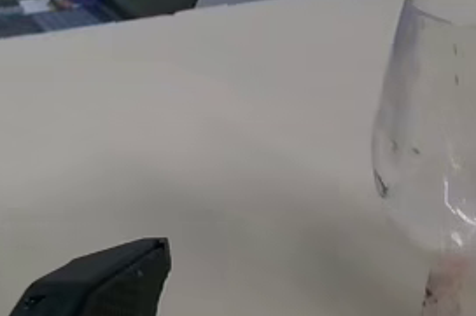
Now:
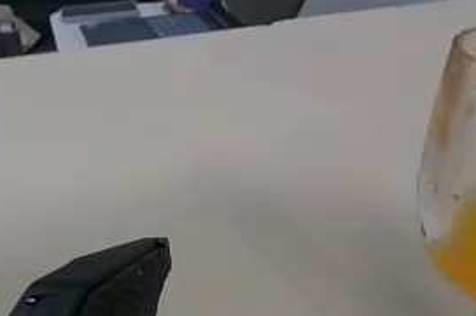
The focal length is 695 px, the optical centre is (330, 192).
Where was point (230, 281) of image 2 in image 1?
hidden
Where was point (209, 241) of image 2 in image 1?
[137, 229]
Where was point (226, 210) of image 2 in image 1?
[151, 198]
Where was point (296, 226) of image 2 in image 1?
[226, 209]
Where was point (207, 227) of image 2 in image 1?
[134, 216]
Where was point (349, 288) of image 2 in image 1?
[287, 266]
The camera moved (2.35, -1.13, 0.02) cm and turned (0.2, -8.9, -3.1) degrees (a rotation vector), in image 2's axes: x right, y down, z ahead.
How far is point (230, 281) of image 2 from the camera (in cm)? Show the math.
In image 1: hidden, so can't triangulate
Depth ≈ 39.2 cm
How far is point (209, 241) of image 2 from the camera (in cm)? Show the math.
In image 1: (137, 229)
Lens distortion: small
Corrected for the turn = (137, 229) rotated by (-0.2, 8.9, 3.1) degrees = (248, 223)
Parallax in x = 248 - 209 = 39 px
Pixels from centre = 248 - 330 = -82 px
Depth = (focal length * move right - pixels from centre * move ahead) / parallax = (695 * 2.35 - (-82) * 0.02) / 39 = (1633.25 - (-1.64)) / 39 = 1634.89 / 39 = 41.9 cm
